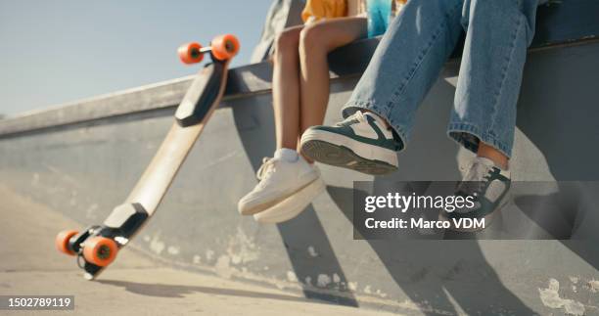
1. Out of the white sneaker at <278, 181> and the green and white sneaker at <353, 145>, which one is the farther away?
the white sneaker
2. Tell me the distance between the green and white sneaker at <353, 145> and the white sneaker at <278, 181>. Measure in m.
0.35 m
